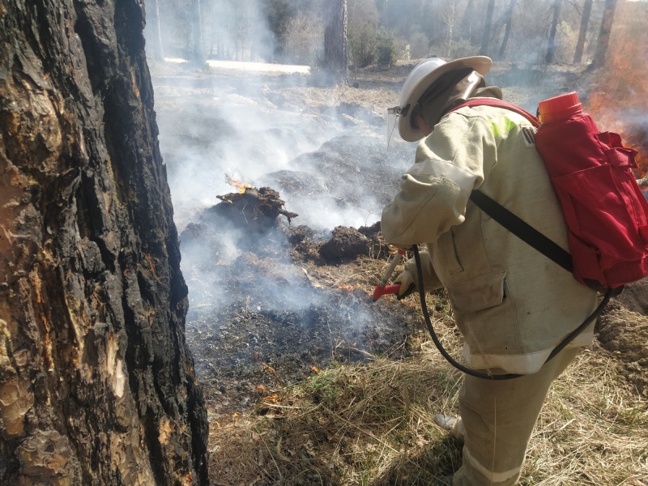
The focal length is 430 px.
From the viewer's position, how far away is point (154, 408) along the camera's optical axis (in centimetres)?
161

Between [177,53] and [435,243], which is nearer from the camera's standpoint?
[435,243]

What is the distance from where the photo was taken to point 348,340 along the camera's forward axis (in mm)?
3795

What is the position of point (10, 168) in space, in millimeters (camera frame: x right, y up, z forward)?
(-732, 173, 1014)

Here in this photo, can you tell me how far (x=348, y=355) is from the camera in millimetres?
3652

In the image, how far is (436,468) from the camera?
2.66 metres

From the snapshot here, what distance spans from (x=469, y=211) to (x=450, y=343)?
7.34 feet

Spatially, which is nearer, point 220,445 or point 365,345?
point 220,445

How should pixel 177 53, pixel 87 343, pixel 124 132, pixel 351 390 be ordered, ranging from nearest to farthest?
pixel 87 343
pixel 124 132
pixel 351 390
pixel 177 53

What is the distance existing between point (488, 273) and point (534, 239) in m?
0.23

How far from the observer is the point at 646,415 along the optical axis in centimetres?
307

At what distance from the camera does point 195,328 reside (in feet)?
12.1

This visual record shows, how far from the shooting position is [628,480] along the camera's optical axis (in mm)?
2607

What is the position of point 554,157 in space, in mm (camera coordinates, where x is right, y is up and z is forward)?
(949, 352, 1790)

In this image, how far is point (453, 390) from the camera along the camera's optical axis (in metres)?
3.27

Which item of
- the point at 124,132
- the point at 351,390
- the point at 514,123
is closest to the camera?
the point at 124,132

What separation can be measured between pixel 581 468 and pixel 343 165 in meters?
6.36

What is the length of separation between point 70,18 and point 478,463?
256 centimetres

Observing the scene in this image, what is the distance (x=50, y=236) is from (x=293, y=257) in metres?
4.12

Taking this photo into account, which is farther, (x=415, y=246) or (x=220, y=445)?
(x=220, y=445)

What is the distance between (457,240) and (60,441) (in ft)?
5.31

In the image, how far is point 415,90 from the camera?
2.30 m

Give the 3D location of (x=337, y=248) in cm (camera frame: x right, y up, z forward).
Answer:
(16, -6, 525)
